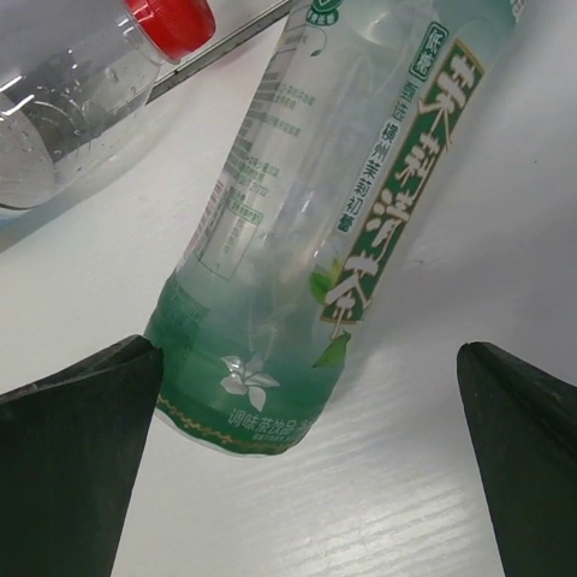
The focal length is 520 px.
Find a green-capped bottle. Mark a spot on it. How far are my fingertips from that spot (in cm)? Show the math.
Where the fingertips would meet: at (308, 350), depth ≈ 14.9 cm
Green-capped bottle: at (372, 83), depth ≈ 13.5 cm
Ahead = object depth - fingertip depth = 13.5 - 14.9 = -1.4 cm
Right of the fingertips ≈ 1.7 cm
Down from the fingertips ≈ -7.1 cm
Total distance = √(ahead² + right² + down²) = √((-1.4)² + 1.7² + (-7.1)²) = 7.4 cm
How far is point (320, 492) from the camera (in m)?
0.209
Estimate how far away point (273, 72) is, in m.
0.148
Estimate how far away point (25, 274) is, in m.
0.240
